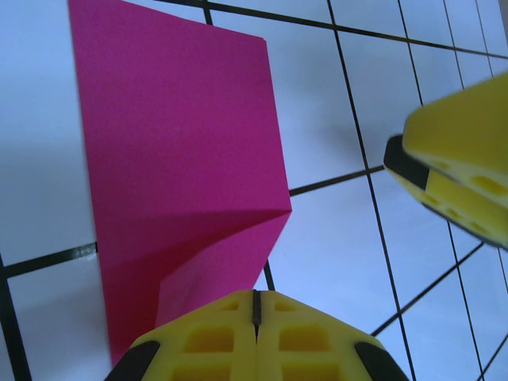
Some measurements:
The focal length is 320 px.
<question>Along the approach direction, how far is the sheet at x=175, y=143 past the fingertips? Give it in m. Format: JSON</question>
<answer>{"result_m": 0.061}</answer>
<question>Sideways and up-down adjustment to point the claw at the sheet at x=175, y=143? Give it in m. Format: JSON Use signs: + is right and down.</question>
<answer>{"right_m": -0.035, "down_m": -0.031}</answer>
